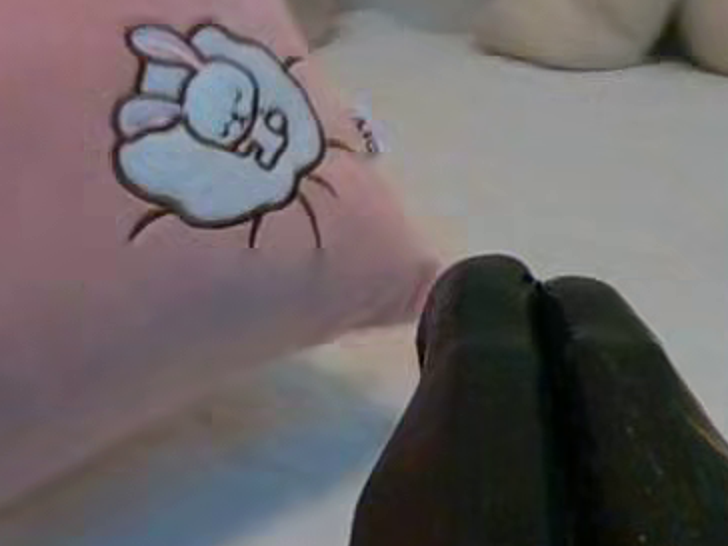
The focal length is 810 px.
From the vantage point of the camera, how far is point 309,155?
0.323 meters

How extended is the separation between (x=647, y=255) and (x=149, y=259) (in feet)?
1.299

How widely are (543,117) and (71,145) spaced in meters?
0.648

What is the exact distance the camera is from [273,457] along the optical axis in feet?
1.248

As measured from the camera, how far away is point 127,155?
0.298m

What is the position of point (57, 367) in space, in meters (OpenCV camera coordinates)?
(-0.102, 0.031, 0.287)

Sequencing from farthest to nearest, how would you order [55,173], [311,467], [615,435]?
1. [311,467]
2. [55,173]
3. [615,435]

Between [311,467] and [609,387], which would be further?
[311,467]

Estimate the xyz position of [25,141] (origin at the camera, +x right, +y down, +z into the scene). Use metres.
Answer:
(-0.112, -0.044, 0.284)

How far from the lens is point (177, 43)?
0.301 m

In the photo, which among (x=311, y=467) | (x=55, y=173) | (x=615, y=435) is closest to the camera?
(x=615, y=435)

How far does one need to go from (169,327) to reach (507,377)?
0.255m

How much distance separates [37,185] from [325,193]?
0.329 feet

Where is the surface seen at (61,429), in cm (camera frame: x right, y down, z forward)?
(-10.2, 5.3, 29.1)

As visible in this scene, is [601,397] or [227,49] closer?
[601,397]

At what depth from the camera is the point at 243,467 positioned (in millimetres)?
374

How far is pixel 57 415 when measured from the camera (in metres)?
0.289

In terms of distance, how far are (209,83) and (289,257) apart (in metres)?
0.072

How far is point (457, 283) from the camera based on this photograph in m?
0.095

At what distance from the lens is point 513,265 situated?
0.333 ft

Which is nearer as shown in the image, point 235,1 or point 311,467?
point 235,1

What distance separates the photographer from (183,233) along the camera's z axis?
0.998 ft

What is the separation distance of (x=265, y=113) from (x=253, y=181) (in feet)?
0.090
